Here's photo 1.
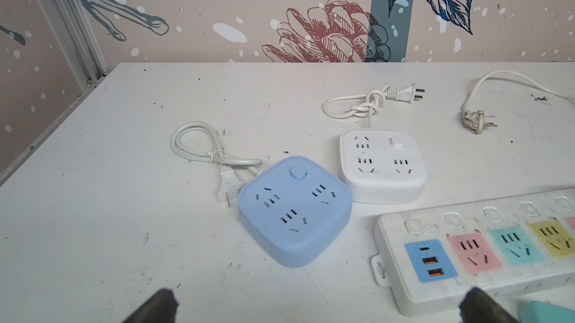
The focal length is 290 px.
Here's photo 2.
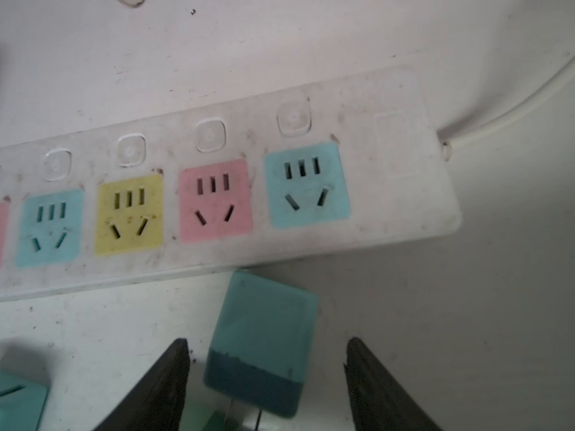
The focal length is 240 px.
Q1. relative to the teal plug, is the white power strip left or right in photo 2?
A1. right

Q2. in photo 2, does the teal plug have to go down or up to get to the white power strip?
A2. up

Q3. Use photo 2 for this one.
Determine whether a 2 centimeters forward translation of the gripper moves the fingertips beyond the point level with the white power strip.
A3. no

